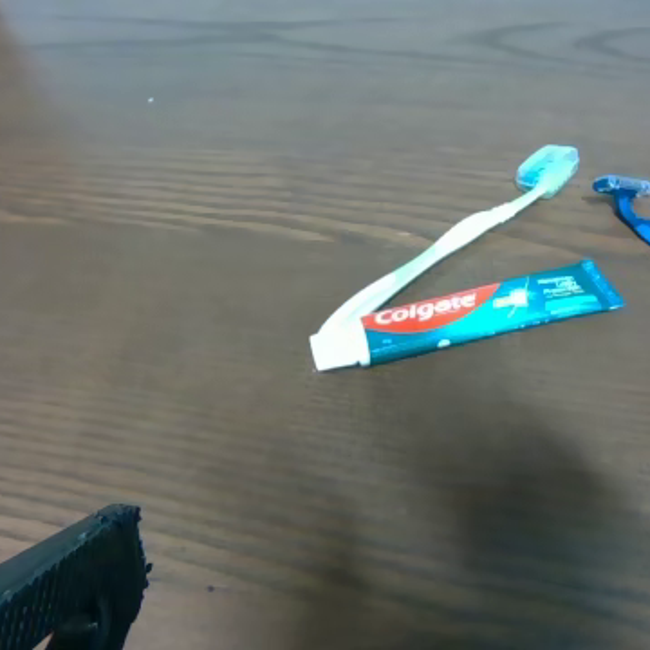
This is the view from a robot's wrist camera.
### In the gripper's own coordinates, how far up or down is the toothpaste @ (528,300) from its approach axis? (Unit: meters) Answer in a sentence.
For the arm to point straight at the toothpaste @ (528,300), its up/down shift in the gripper's own frame is 0.036 meters down.

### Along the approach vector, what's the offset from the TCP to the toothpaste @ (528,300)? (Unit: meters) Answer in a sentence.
Ignoring sideways offset, the toothpaste @ (528,300) is ahead of the fingertips along the gripper's axis by 0.177 meters.

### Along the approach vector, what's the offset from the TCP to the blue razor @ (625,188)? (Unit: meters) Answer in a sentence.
Ignoring sideways offset, the blue razor @ (625,188) is ahead of the fingertips along the gripper's axis by 0.254 meters.

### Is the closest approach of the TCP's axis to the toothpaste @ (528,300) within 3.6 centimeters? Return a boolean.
false

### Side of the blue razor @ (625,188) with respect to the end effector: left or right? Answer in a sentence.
The blue razor @ (625,188) lies to the gripper's right.

